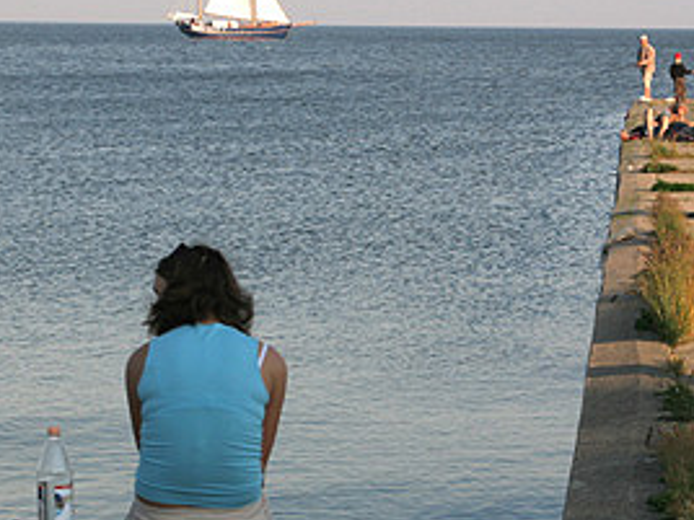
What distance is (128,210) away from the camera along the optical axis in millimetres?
29877

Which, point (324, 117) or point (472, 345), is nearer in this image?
point (472, 345)

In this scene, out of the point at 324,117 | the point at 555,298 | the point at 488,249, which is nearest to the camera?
the point at 555,298

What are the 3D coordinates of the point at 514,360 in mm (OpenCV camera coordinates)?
(1281, 775, 15488)

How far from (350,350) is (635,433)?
633 cm

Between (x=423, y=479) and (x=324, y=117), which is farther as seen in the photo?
(x=324, y=117)

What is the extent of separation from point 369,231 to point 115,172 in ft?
44.9

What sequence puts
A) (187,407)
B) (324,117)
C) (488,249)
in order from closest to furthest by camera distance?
(187,407) → (488,249) → (324,117)

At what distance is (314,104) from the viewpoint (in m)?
74.7

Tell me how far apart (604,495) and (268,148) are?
37858 mm

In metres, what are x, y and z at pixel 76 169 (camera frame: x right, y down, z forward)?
(-5.20, -1.75, 39.30)

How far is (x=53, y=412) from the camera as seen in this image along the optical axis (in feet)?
44.7

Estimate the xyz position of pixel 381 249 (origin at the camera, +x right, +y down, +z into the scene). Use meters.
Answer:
(0.41, -0.12, 23.64)

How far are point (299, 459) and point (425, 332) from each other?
5009 mm

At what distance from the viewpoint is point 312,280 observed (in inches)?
819

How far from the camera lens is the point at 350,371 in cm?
1518

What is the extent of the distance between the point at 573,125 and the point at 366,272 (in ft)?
116

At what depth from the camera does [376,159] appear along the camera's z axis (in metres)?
41.6

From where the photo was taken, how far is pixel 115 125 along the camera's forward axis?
58451mm

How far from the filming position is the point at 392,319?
58.3ft

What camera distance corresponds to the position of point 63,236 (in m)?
25.9

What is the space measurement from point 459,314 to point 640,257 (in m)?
1.70
